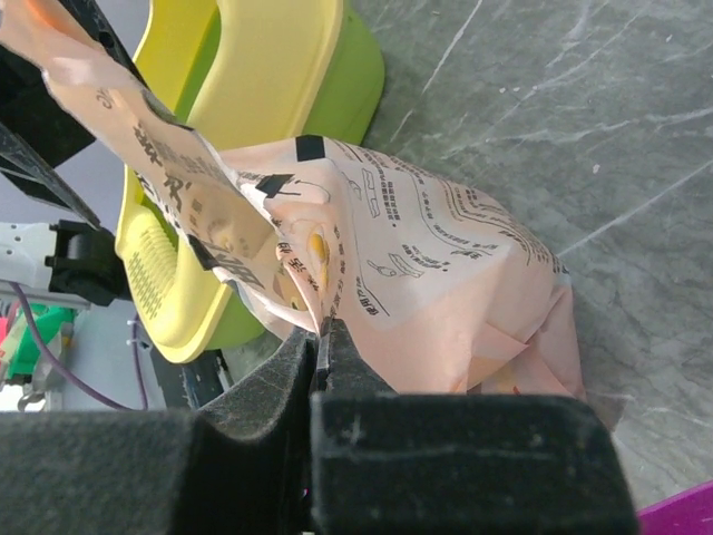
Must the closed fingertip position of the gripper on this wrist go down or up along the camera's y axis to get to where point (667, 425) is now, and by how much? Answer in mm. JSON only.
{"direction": "down", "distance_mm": 55}

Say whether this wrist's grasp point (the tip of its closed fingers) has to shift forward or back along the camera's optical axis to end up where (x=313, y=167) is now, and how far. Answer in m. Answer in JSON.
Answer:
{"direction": "forward", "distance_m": 0.033}

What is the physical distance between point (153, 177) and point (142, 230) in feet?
1.43

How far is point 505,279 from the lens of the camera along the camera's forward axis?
0.19m

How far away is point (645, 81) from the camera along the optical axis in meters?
0.27

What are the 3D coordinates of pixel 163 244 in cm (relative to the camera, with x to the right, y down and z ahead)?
(-20.6, -2.4, 50.9)

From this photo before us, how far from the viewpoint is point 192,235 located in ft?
0.48

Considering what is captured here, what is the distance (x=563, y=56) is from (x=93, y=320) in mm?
873

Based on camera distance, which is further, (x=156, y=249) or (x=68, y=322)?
(x=68, y=322)

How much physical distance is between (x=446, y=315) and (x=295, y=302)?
0.06 m

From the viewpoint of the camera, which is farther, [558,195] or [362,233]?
[558,195]

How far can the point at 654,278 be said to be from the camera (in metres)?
0.24

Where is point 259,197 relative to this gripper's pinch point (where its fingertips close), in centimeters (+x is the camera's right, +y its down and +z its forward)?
(-2.2, -4.1, 0.9)

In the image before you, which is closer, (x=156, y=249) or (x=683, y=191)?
(x=683, y=191)

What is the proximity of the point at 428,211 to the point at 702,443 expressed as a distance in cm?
15.9

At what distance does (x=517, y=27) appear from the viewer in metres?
0.33

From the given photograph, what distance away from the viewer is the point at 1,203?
77.2 cm

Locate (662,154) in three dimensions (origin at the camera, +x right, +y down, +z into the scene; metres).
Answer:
(0.157, -0.058, 0.251)

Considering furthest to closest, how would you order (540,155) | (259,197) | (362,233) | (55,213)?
(55,213), (540,155), (362,233), (259,197)

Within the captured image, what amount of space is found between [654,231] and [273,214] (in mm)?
199

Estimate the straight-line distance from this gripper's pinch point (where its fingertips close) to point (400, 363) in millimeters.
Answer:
31

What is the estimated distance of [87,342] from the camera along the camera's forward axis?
87.0 cm

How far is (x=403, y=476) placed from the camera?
0.03 metres

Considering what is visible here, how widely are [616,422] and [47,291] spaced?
59.0cm

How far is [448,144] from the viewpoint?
0.36m

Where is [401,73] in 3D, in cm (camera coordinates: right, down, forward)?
(3.8, -16.5, 41.0)

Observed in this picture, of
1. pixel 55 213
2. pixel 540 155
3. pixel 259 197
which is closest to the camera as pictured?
pixel 259 197
